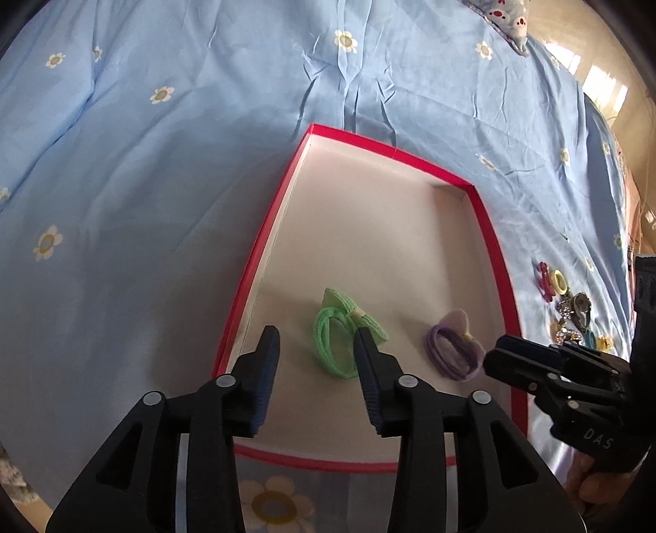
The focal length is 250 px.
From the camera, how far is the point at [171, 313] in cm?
about 13.2 cm
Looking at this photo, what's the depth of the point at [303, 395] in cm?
about 12.9 cm
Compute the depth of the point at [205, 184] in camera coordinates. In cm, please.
about 21.2 cm
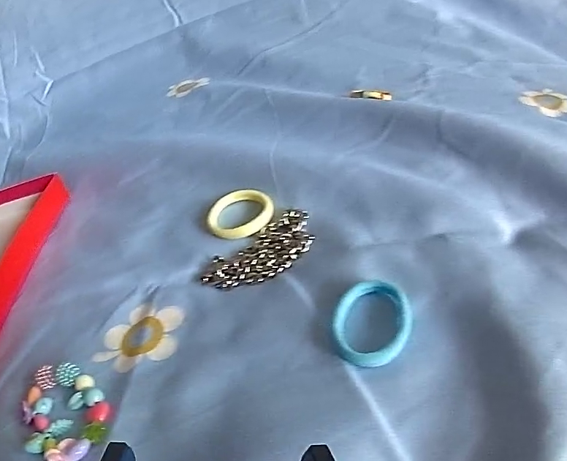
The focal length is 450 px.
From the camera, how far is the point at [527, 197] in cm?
about 21.9 cm
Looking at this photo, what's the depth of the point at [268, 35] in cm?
about 45.8 cm
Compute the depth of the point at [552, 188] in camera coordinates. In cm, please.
about 21.3 cm
